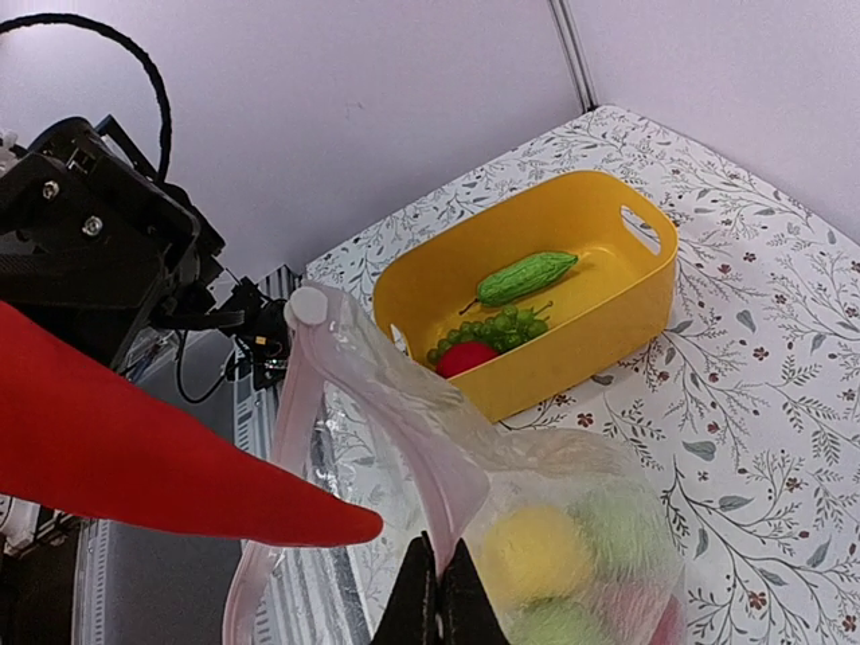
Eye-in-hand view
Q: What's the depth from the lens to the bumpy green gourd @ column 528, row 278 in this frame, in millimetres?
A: 546 millimetres
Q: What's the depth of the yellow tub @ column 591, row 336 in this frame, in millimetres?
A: 400 millimetres
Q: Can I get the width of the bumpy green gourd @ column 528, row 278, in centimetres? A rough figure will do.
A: 4 centimetres
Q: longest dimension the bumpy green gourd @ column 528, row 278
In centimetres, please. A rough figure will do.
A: 14 centimetres
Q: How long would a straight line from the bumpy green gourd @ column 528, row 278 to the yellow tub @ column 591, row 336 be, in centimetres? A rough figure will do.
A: 16 centimetres
